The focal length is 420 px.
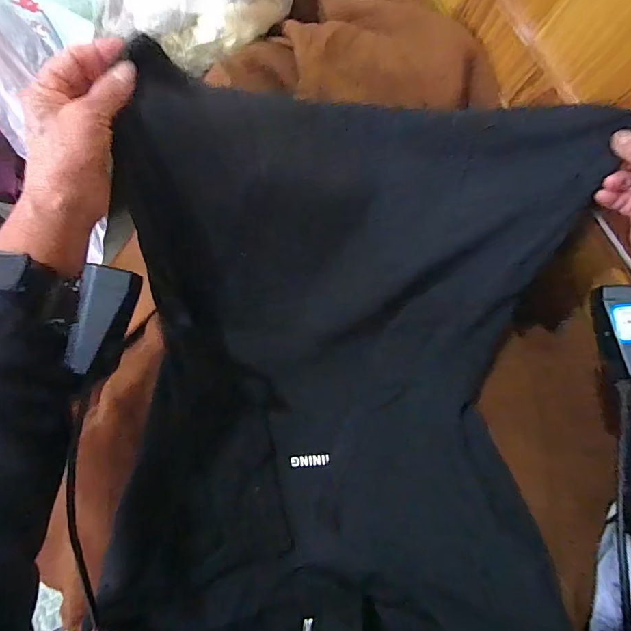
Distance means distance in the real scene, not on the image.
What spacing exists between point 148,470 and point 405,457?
0.230 meters

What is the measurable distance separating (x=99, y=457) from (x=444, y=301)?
0.344m

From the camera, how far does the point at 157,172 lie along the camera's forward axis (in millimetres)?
313

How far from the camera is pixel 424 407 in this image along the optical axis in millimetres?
413

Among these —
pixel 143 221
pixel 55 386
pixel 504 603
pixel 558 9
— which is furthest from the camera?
pixel 558 9

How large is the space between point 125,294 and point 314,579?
297 millimetres

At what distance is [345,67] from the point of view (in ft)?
1.526

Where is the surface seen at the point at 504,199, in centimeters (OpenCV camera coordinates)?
(16.8, -10.7, 41.6)

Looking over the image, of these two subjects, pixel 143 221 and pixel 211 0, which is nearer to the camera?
pixel 143 221

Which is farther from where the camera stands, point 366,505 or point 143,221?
point 366,505

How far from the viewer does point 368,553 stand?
1.269ft

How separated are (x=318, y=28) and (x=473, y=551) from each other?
52.7cm

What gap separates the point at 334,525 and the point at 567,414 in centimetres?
23.4

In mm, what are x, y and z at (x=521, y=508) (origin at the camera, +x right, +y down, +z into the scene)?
(161, 156, 372)

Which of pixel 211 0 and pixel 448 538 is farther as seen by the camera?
pixel 211 0

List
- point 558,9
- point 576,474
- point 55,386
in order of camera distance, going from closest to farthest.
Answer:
point 55,386 → point 576,474 → point 558,9

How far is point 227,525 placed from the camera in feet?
1.166

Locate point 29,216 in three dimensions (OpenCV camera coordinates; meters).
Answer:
(-0.173, -0.059, 0.232)

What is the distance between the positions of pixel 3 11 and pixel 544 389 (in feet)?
2.009

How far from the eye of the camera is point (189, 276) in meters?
0.350

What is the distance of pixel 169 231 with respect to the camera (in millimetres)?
332

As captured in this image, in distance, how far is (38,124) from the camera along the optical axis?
0.241m

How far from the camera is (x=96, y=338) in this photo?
0.241 meters
